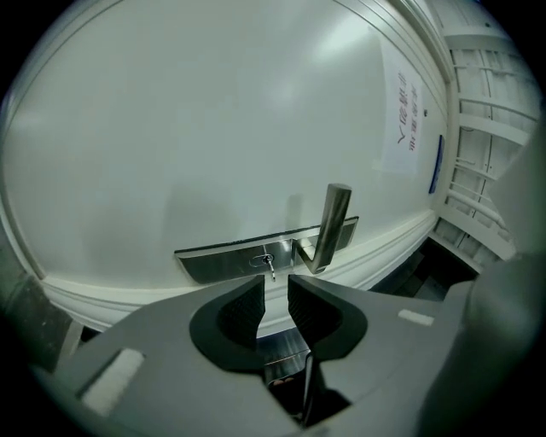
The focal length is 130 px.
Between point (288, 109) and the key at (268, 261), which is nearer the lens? Point (288, 109).
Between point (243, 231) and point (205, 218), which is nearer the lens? Point (205, 218).
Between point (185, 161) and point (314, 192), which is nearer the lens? Point (185, 161).
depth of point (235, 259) About 17.7 centimeters.
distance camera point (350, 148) About 16.5 centimeters.
